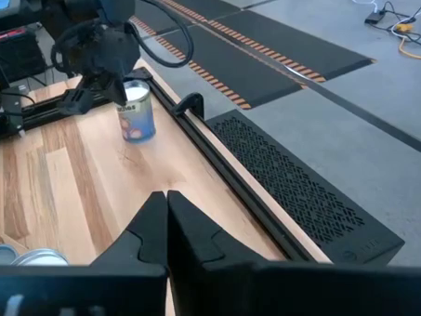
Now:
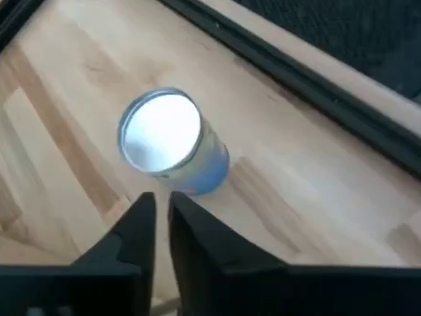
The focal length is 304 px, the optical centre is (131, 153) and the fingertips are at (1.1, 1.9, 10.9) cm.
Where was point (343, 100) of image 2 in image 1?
[288, 237]
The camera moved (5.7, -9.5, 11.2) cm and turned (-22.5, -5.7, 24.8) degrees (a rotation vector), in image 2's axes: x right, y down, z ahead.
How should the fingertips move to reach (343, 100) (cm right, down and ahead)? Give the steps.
In image 1: (288, 237)
Lens distortion: small
Corrected for the turn = (288, 237) rotated by (22.5, 5.7, -24.8) degrees = (327, 34)
Parallax in y = 34 - 100 = -66 px
Pixels from centre = 34 - 153 = -119 px
Depth = (focal length × move down - pixels from centre × move ahead) / parallax = (304 × (-9.5) - (-119) × 11.2) / (-66) = (-2888 - (-1332.8)) / (-66) = -1555.2 / (-66) = 23.6 cm
Right of the camera = (x - centre x) × depth / focal length = (343 - 131) × 23.6 / 304 = 16.5 cm
Down from the camera = (y - centre y) × depth / focal length = (100 - 153) × 23.6 / 304 = -4.1 cm
From the fingertips = (right, down, depth) - fingertips = (16.5, -4.1, 23.6) - (1.1, 1.9, 10.9) = (15.4, -6.0, 12.7) cm
Between the fingers? no
